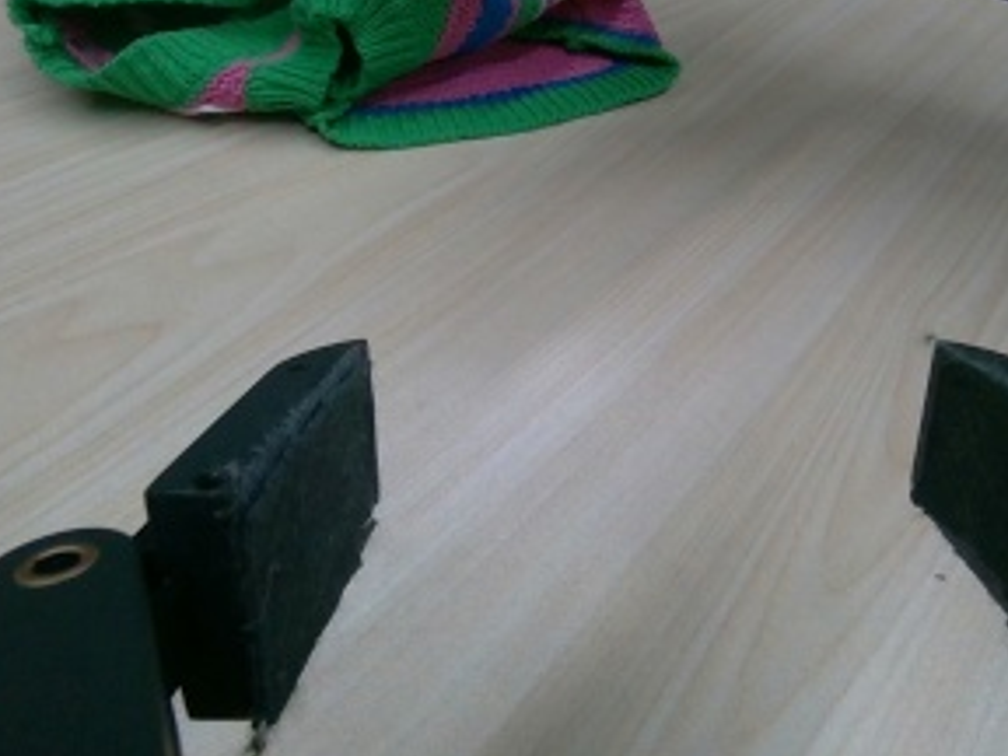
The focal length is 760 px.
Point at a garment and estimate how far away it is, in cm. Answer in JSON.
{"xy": [348, 26], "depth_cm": 24.1}
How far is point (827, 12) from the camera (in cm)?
38.0
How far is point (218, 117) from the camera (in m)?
0.257
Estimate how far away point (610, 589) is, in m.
0.165
